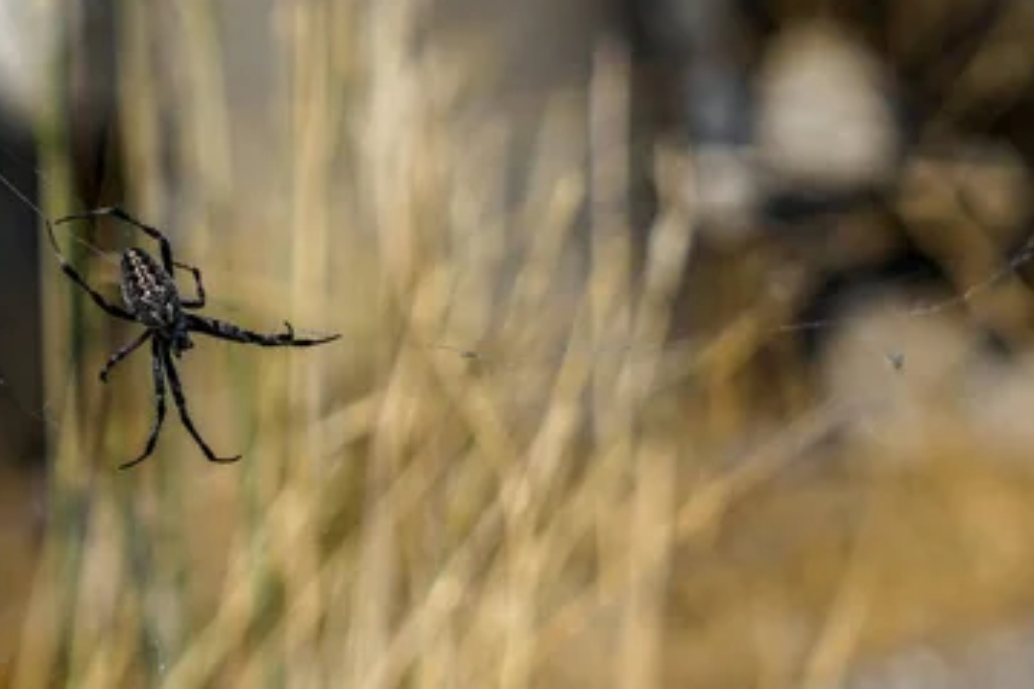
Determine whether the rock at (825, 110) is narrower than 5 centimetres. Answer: Nope.
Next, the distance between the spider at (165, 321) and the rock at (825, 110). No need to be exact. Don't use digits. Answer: Two hundred thirty-seven centimetres.
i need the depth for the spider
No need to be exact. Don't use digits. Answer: Fifty-three centimetres.
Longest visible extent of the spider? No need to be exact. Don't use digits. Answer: Five centimetres.
